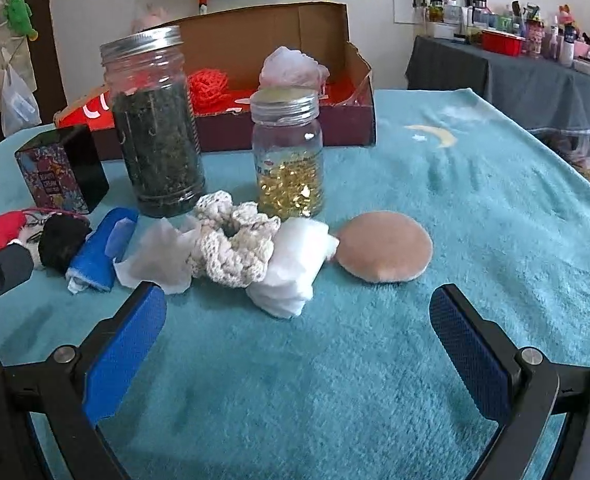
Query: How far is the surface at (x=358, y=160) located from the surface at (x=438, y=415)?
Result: 0.212 metres
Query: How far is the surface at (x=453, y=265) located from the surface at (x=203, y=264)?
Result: 0.131 metres
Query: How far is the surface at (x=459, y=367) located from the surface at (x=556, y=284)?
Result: 0.106 metres
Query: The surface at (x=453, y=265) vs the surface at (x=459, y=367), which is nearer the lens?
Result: the surface at (x=459, y=367)
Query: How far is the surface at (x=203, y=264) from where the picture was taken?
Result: 0.157 metres
